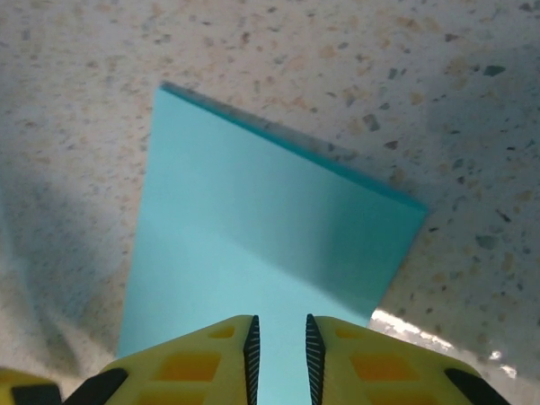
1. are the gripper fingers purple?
no, they're yellow with black tips
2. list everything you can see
teal square pad, speckled surface, yellow gripper fingers
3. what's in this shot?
A teal, flat square item lies on a speckled stone-like surface, with two yellow and black gripper fingers at the bottom edge.
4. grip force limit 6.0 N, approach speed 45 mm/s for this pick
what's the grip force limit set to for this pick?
The grip force limit is 6.0 N.
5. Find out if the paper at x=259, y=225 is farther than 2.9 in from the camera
Yes
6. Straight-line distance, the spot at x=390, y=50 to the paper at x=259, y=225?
2.5 in
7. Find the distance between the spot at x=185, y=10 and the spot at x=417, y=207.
3.6 in
